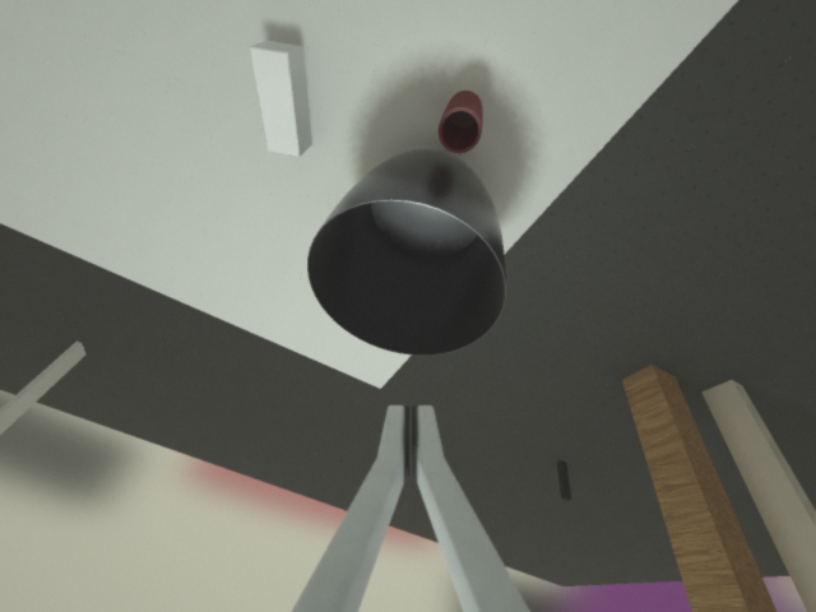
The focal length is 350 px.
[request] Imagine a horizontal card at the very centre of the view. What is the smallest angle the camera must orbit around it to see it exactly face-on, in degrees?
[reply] 45°.
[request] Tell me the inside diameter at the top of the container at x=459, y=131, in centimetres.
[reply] 4 cm.
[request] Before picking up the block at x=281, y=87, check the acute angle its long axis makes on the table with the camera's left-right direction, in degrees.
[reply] 84°.
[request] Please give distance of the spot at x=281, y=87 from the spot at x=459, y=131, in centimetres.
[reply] 20 cm.
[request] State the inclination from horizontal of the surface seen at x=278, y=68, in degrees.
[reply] 0°.
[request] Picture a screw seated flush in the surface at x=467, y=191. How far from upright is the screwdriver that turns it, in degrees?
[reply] 87°.
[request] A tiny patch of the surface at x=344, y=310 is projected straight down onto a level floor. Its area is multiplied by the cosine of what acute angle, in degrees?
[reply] 89°.
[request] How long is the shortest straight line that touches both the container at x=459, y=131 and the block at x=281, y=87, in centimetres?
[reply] 17 cm.
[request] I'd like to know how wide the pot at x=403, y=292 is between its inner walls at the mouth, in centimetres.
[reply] 21 cm.
